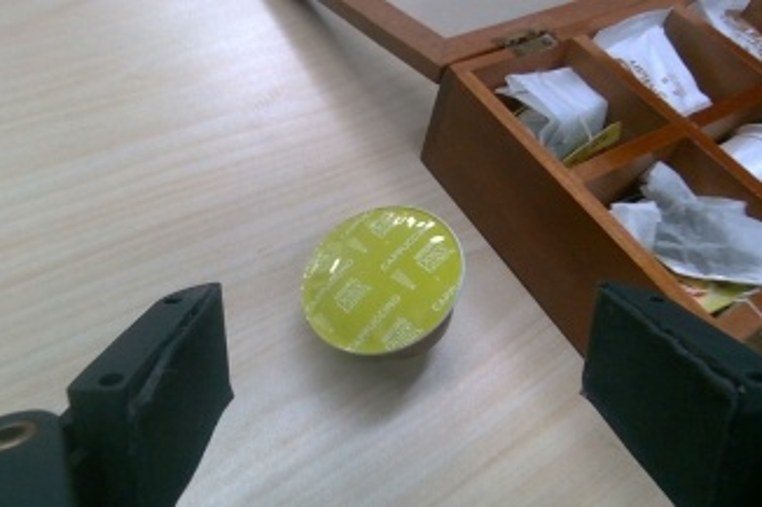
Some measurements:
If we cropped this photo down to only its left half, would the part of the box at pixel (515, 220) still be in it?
no
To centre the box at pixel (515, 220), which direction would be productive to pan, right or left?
right
